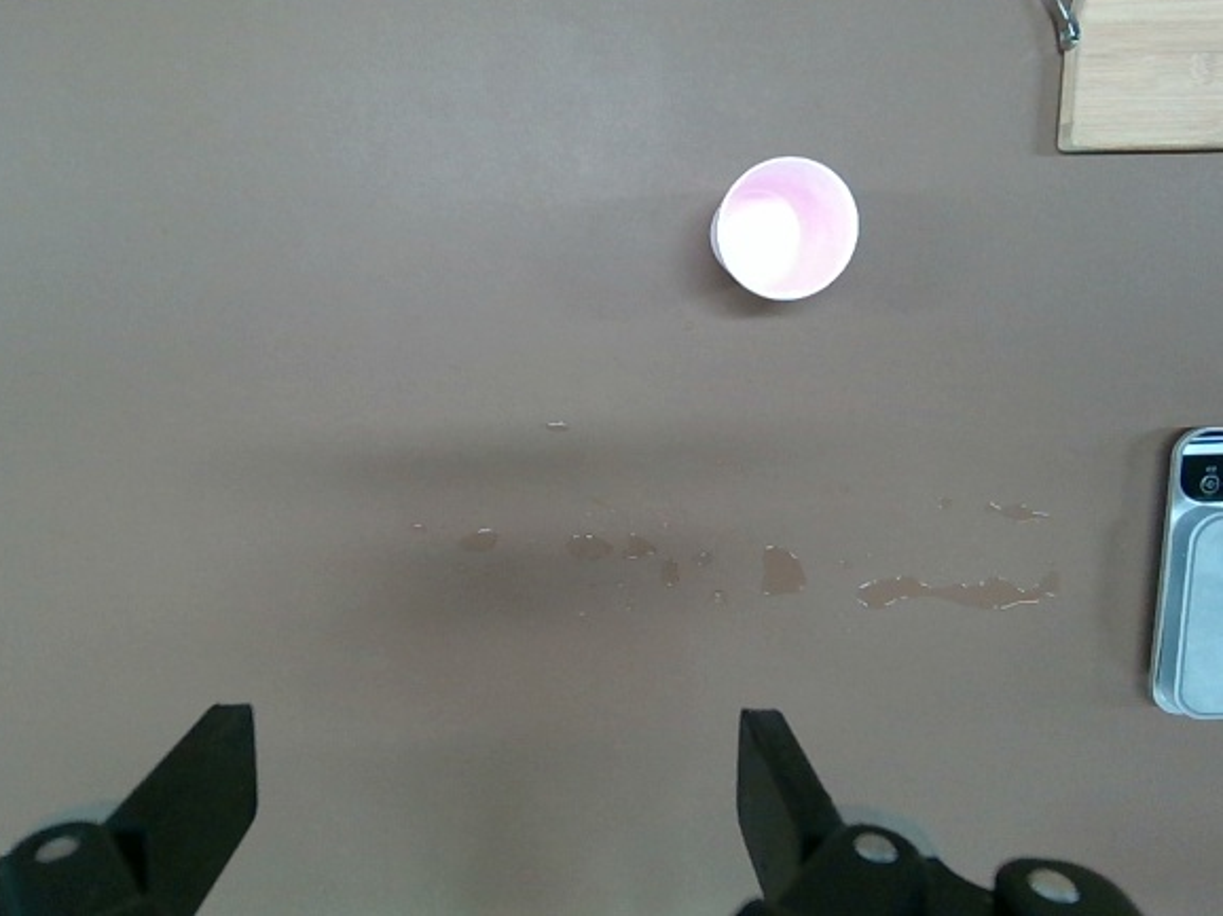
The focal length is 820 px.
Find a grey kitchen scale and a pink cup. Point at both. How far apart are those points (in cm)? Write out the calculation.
Grey kitchen scale: pixel (1188, 639), depth ~ 54.1 cm
Pink cup: pixel (788, 223), depth ~ 50.8 cm
Offset across the image ~ 38.6 cm
Depth offset = 54.1 - 50.8 = 3.3 cm
Total distance = sqrt(offset across the image**2 + depth offset**2) = sqrt(38.6**2 + 3.3**2) = 38.7 cm
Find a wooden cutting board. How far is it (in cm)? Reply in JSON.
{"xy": [1145, 64], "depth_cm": 49.5}
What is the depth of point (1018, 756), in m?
0.590
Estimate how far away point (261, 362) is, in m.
0.538
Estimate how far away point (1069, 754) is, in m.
0.590
